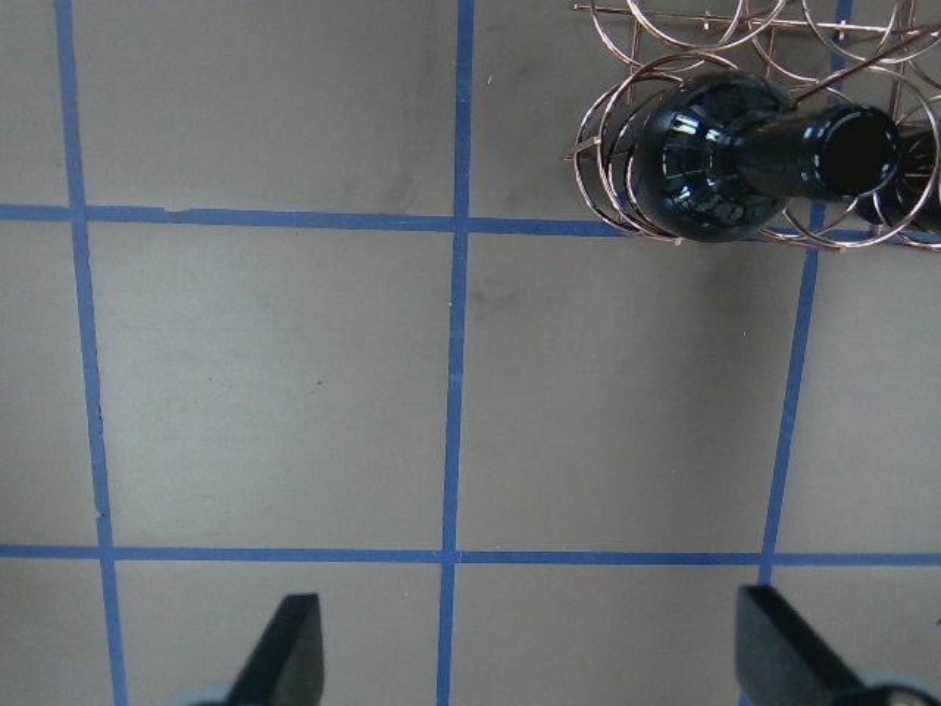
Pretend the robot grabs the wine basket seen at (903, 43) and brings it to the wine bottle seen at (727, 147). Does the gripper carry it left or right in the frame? left
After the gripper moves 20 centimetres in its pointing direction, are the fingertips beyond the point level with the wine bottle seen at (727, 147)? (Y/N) Y
